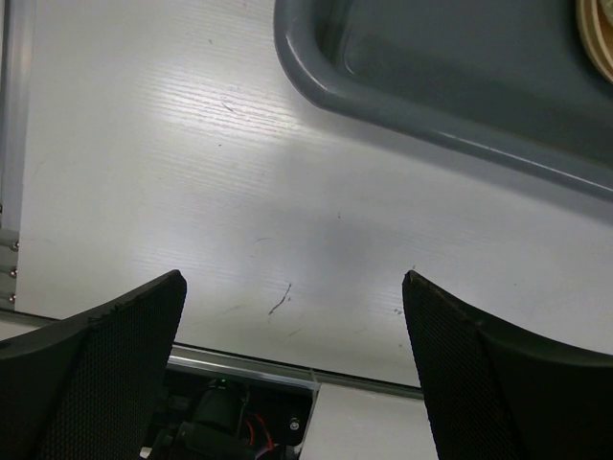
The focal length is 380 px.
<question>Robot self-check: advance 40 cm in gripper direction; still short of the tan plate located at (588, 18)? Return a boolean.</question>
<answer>false</answer>
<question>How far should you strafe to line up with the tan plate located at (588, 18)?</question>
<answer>right by 242 mm</answer>
